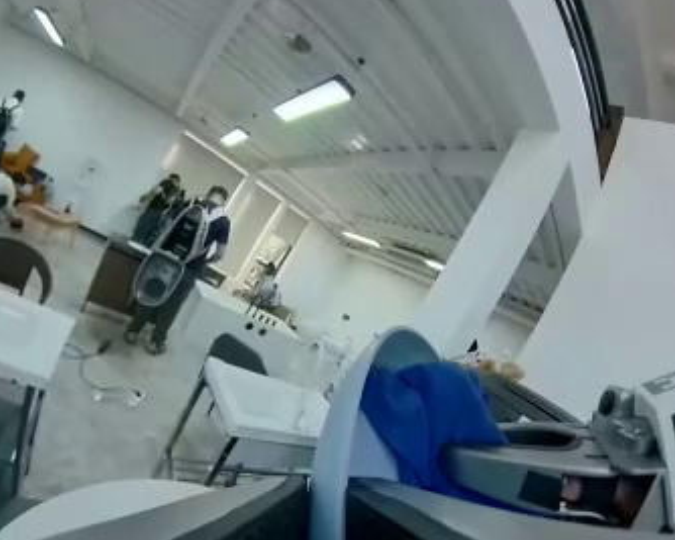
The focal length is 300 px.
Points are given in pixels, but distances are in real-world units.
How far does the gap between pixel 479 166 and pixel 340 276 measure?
301.6 centimetres

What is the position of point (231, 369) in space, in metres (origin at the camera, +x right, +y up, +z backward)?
(-0.475, -0.434, -1.259)

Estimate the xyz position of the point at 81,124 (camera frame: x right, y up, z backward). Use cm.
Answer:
(-379.8, 241.2, -370.4)

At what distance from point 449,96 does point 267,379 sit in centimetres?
218.7

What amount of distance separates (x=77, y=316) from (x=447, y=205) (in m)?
3.935

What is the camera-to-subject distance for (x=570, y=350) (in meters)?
1.678

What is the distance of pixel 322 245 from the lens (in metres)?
4.950

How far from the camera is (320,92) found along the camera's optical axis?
2.239 metres

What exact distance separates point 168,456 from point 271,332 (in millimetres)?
2472

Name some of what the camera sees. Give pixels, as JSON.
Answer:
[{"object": "plate", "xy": [328, 518]}]

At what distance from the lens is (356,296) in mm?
4921

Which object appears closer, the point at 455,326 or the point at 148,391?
the point at 455,326

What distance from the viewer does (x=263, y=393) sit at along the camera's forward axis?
4.018 ft

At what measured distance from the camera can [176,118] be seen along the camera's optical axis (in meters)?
4.488

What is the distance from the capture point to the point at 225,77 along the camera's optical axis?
3.427 meters

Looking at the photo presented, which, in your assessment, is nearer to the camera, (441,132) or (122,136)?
(441,132)

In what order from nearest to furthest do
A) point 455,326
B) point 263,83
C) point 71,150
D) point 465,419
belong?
point 465,419 < point 455,326 < point 263,83 < point 71,150

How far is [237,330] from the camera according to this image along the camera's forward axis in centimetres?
335.1
